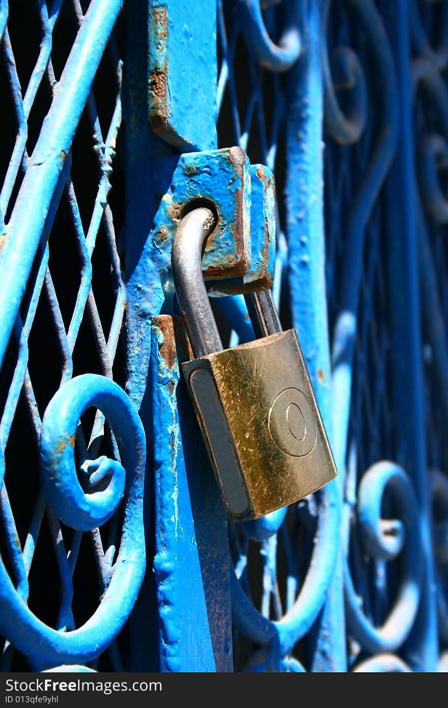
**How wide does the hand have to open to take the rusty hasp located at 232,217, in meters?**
0.033 m

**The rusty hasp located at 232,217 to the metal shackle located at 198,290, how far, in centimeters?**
2.4 cm

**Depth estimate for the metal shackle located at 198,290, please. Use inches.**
11.2 in

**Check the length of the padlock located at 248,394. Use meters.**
0.075 m

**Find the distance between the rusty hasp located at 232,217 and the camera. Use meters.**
0.295 m

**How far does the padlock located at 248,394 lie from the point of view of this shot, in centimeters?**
27.8 cm

